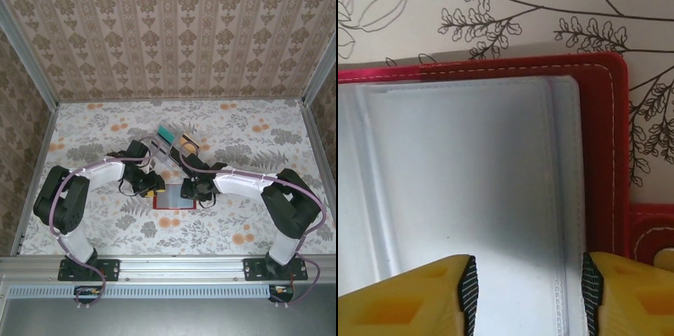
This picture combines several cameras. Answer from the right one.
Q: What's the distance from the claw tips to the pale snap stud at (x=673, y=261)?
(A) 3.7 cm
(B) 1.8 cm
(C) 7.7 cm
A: A
